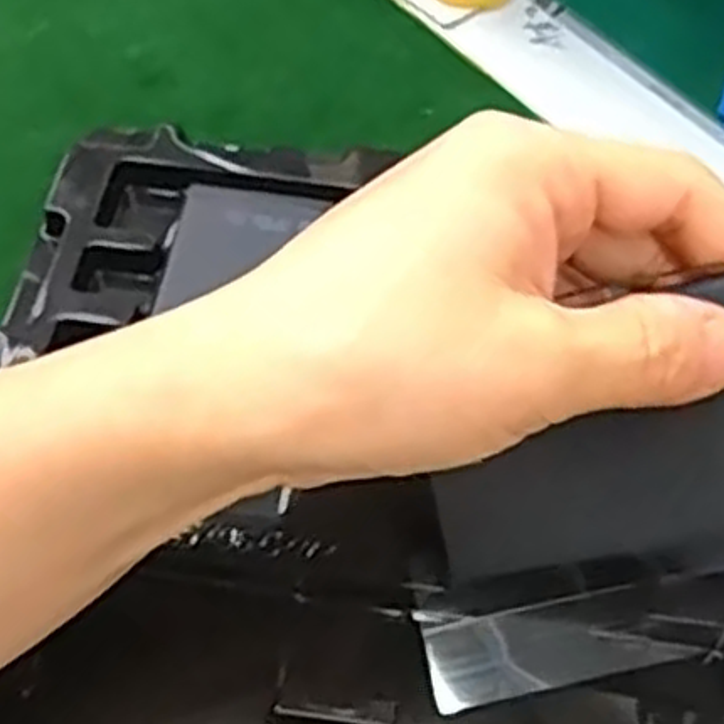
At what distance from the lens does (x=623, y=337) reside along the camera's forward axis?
0.684ft

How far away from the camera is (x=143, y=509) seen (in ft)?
0.702

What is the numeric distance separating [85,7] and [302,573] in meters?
0.240

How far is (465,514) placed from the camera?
25.1cm

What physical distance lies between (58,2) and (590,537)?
288 millimetres

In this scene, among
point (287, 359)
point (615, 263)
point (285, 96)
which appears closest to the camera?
point (287, 359)

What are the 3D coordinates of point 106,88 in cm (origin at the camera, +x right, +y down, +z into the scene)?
(-8.8, -9.5, 38.3)

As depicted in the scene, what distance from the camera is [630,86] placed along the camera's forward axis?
1.274 feet

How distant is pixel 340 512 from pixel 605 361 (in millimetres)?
97

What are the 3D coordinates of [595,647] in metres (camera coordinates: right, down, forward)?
(0.056, 0.069, 0.264)

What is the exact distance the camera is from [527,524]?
0.812 feet

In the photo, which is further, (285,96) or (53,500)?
(285,96)

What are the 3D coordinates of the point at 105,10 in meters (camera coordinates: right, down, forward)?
(-0.093, -0.128, 0.402)

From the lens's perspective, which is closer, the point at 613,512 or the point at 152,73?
the point at 613,512

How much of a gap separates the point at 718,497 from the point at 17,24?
0.304 meters

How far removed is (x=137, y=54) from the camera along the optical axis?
0.392 m

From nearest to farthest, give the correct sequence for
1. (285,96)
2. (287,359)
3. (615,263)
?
(287,359) < (615,263) < (285,96)

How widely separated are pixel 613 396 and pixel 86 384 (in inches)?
3.97

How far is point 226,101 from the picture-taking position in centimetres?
37.8

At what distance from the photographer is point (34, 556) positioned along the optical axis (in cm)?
21.3

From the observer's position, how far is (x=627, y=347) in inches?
8.17

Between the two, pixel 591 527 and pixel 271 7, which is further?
pixel 271 7

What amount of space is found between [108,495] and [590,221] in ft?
0.356
